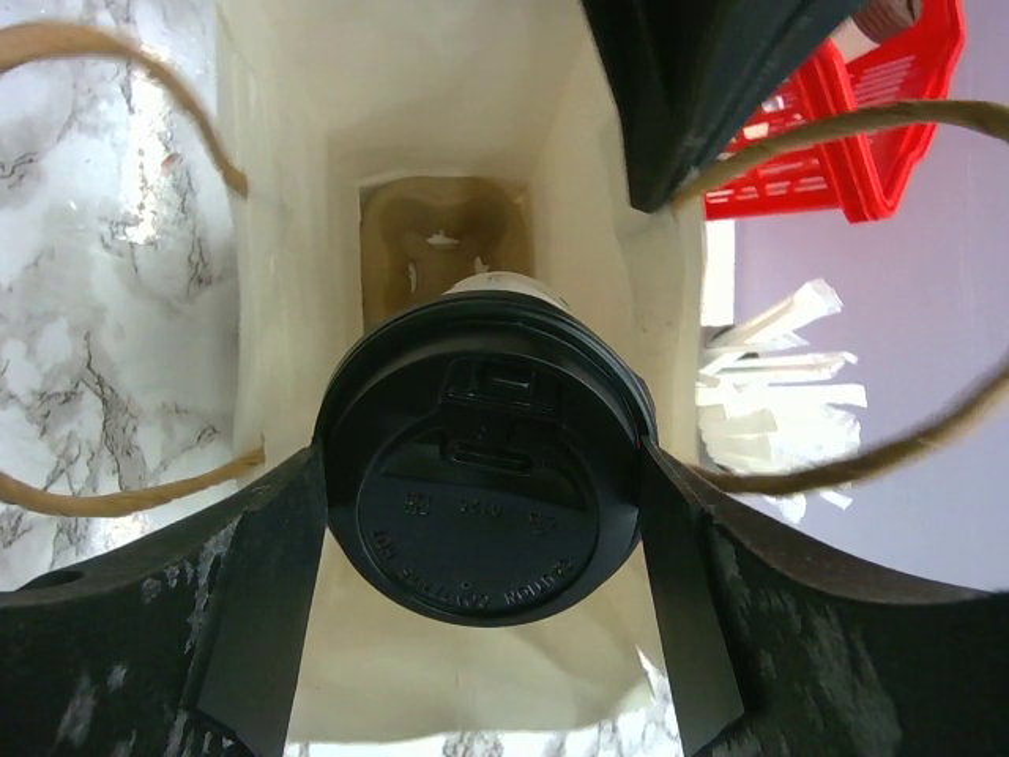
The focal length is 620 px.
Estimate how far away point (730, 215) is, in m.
0.494
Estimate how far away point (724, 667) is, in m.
0.088
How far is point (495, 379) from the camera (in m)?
0.136
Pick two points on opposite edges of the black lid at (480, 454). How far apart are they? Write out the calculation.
Actual size ≈ 8.5 cm
Edge pixels: (456, 621), (505, 292)
Size in the image = sqrt((505 - 456)^2 + (621 - 292)^2) = 333 px
